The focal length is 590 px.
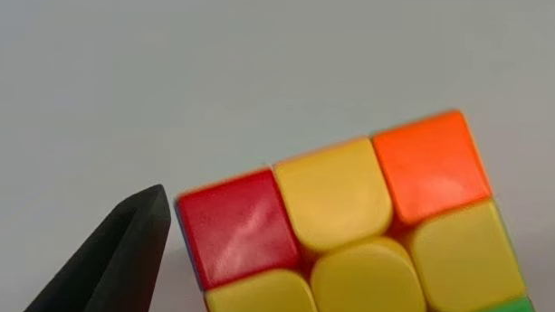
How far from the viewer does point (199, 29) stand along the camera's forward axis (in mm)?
178

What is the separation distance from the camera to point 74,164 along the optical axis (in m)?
0.169

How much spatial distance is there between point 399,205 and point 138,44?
10.4cm

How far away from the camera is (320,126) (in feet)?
0.553

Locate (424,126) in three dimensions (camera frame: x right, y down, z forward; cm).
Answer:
(2.7, -0.5, 10.6)

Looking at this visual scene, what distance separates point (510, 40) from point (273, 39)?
0.070 meters

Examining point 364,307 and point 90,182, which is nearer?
point 364,307

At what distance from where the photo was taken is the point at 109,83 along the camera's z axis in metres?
0.175

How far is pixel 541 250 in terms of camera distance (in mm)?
156

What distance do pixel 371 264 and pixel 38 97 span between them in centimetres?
11.6

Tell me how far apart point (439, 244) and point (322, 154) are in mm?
27

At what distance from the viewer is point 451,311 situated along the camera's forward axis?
0.323 feet

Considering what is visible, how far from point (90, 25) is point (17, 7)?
0.021m

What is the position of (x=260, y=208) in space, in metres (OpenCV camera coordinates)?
(-0.003, 0.009, 0.104)

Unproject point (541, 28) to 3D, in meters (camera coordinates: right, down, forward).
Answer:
(0.080, -0.039, 0.173)

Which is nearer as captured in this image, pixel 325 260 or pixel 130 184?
pixel 325 260

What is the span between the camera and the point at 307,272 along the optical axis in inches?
4.06

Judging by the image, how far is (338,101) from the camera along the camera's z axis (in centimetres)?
17.0

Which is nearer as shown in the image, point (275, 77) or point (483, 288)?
point (483, 288)

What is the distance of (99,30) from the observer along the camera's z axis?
0.588 ft

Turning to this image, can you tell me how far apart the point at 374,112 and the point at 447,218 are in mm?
70
